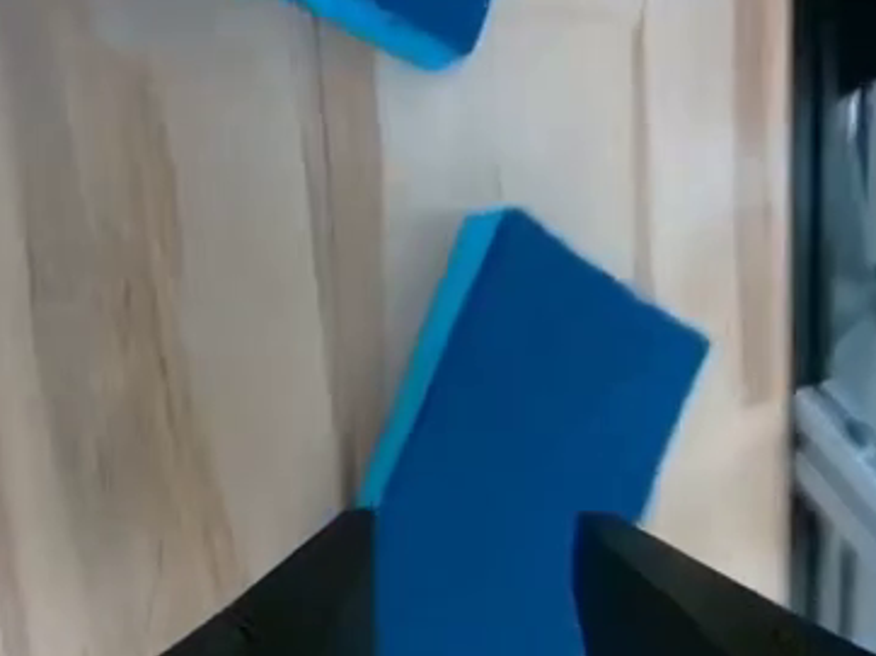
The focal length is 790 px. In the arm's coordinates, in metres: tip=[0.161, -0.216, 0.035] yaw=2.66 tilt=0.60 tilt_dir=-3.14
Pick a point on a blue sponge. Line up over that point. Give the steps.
Blue sponge: pixel (526, 526)
Going straight down, the gripper lands at: (335, 494)
Error right in the image: about 0.032 m
Error up in the image: about -0.007 m
Image right, in the arm's axes = (cos(yaw), sin(yaw)) = (cos(2.66), sin(2.66)) = (-0.886, 0.463)
Image up, in the arm's axes = (-sin(yaw), cos(yaw)) = (-0.463, -0.886)
Move = error right * image right + error up * image up = 0.032 * (-0.886, 0.463) + (-0.007) * (-0.463, -0.886) = (-0.025, 0.021) m
Target = tip + move = (0.161, -0.216) + (-0.025, 0.021) = (0.136, -0.195) m
Distance to move = sqrt((-0.025)^2 + 0.021^2) = 0.033 m
Already lined up (within 0.02 m)? 0.033 >= 0.02, so no
